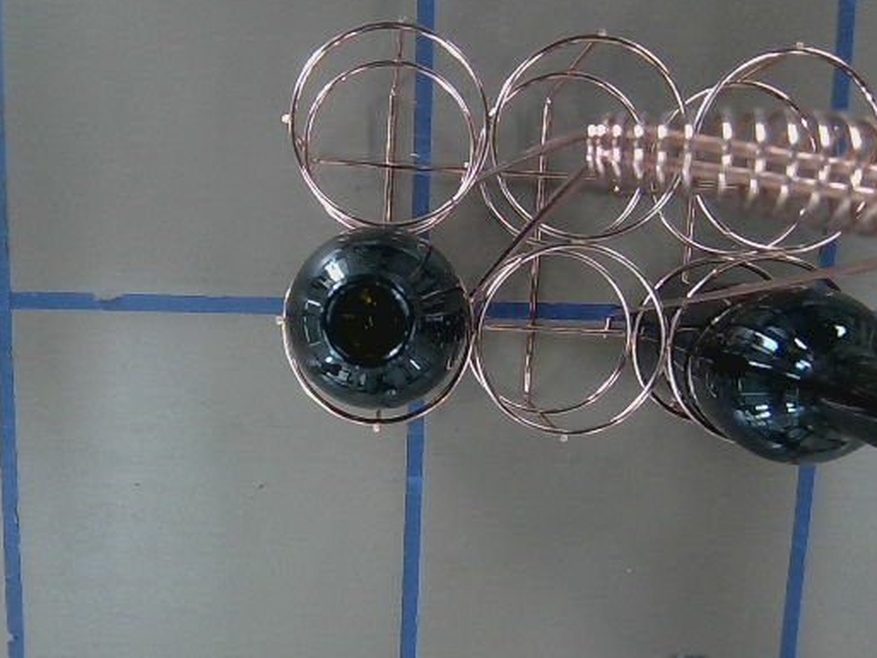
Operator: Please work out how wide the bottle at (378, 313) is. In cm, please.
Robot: Close to 7 centimeters.
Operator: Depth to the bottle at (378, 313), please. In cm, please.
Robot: Its depth is about 21 centimeters.
